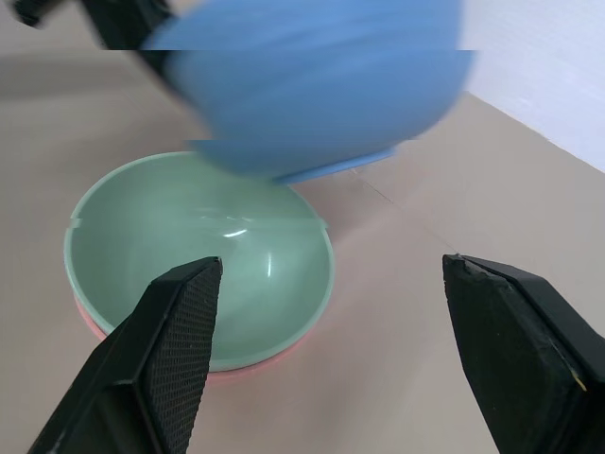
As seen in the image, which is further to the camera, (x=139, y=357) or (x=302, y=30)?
(x=302, y=30)

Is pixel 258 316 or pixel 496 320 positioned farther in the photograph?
pixel 258 316

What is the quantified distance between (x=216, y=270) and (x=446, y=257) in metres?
0.061

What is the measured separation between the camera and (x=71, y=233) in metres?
0.171

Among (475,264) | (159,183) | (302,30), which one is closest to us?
(475,264)

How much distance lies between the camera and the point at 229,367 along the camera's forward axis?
14.9 cm

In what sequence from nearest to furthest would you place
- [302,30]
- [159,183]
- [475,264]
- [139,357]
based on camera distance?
[139,357] → [475,264] → [302,30] → [159,183]

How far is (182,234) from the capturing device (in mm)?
243

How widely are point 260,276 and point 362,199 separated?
0.491ft

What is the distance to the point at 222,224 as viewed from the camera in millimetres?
255

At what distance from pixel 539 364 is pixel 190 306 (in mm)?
66

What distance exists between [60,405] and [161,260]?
184 millimetres

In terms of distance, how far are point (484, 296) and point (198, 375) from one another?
64 mm

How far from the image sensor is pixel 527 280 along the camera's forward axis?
0.240 ft

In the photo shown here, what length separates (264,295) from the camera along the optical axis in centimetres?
24.1

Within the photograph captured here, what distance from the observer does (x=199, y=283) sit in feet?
0.281

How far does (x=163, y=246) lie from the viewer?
235 millimetres

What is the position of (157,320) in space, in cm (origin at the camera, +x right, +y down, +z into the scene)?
(-2.5, 1.7, 6.7)

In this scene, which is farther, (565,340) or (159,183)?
(159,183)

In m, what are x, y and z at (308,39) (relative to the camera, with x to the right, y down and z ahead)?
(0.004, -0.061, 0.121)

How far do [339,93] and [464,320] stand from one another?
0.085m

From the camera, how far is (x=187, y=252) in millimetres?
244

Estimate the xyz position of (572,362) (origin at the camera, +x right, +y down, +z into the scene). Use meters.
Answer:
(0.044, 0.022, 0.058)
